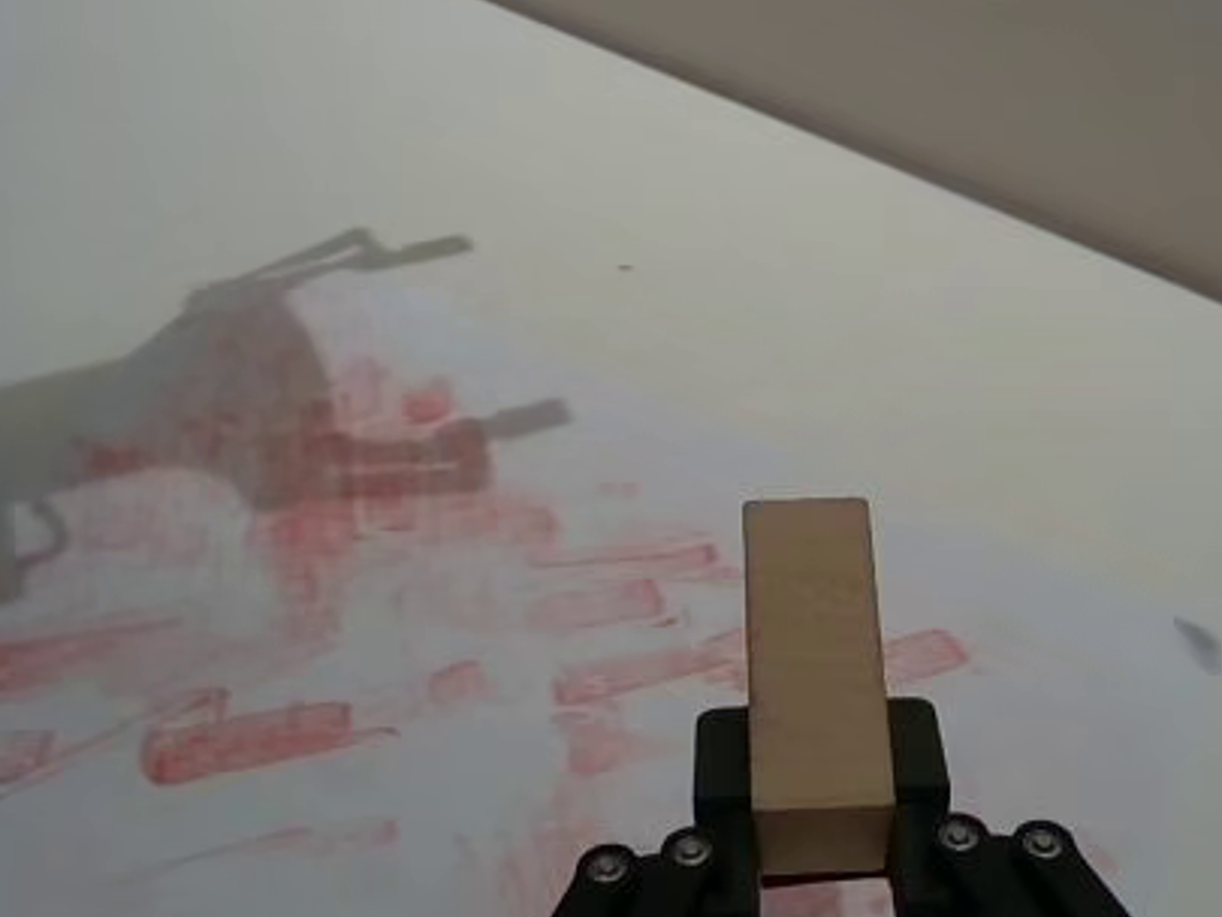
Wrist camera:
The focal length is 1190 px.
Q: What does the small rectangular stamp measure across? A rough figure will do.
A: ~2 centimeters
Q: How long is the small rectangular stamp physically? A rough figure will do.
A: ~5 centimeters
